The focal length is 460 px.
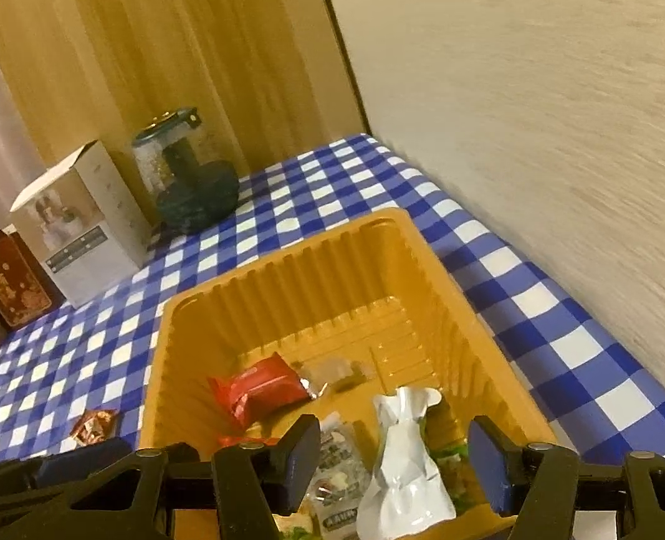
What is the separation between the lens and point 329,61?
2.234 feet

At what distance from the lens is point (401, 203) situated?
1.663ft

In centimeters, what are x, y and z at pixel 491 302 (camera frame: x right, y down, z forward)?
(11.9, 2.3, 33.6)

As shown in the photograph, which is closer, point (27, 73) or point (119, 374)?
point (119, 374)

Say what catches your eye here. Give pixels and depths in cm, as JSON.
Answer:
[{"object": "orange ribbed tray", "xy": [346, 263], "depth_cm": 37.5}]

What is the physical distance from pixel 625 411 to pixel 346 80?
0.63 m

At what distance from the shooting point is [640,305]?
0.23 m

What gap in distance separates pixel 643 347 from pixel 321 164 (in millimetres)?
531

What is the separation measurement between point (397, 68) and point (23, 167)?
147.0 centimetres

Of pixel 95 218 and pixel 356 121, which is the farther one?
pixel 356 121

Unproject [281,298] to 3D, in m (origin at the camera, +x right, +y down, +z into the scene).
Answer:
(-0.042, 0.023, 0.380)

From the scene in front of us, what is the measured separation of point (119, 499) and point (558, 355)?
273 millimetres

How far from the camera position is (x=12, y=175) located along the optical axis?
53.57 inches

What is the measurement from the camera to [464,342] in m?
0.24

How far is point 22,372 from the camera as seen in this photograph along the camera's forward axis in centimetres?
53.9

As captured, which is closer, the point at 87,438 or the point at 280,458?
the point at 280,458

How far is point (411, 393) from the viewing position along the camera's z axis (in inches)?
10.46

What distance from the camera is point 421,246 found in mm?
314
